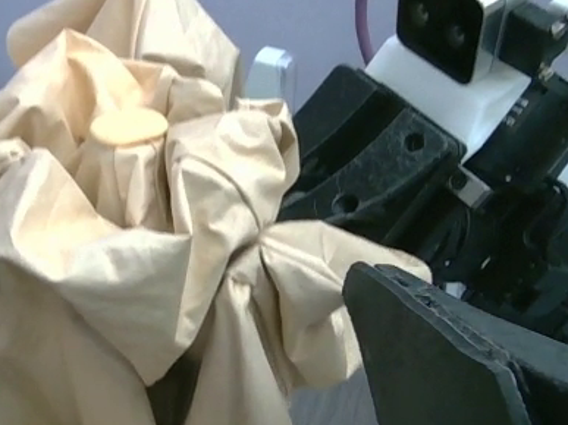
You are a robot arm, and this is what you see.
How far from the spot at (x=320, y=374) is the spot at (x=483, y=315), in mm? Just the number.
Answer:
65
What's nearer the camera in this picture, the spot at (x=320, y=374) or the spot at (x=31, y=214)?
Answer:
spot at (x=31, y=214)
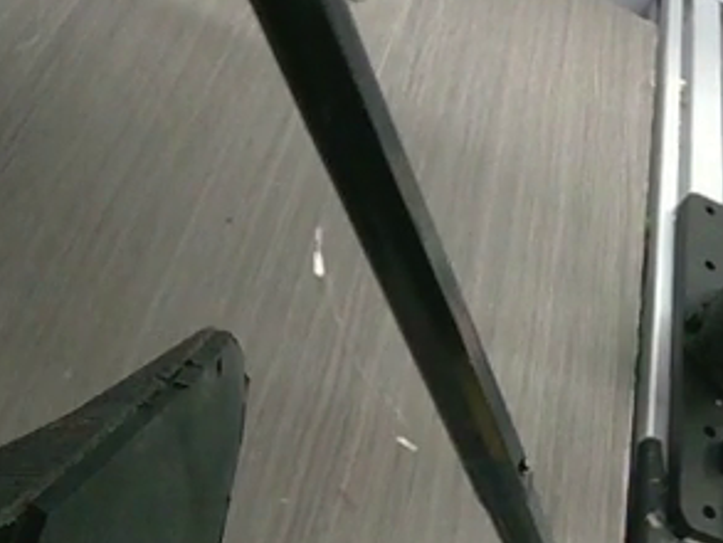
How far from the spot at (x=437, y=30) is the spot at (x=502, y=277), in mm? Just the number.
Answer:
159
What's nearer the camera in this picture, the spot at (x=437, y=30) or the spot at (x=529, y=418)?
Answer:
spot at (x=529, y=418)
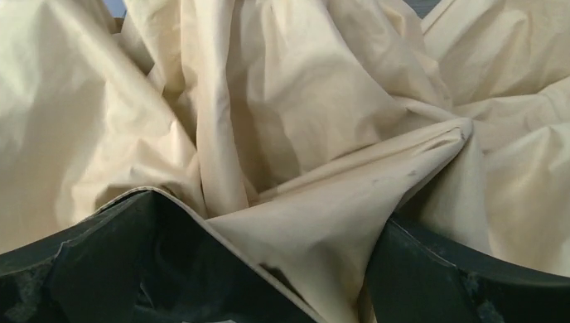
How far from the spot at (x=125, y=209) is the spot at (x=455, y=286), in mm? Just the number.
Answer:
97
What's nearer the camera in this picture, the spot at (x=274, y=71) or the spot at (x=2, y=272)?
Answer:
spot at (x=2, y=272)
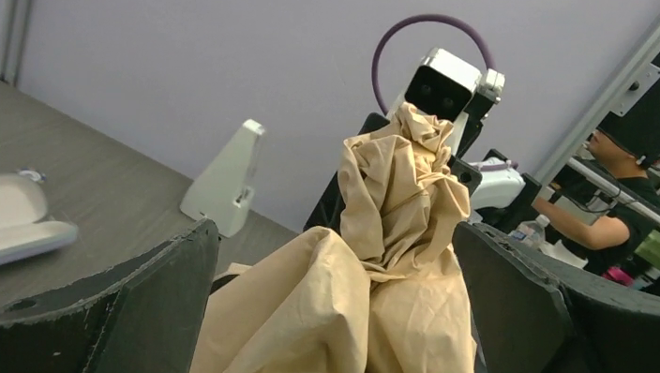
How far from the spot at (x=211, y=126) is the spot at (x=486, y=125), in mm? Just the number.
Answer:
541
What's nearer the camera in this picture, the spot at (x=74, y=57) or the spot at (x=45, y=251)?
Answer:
spot at (x=45, y=251)
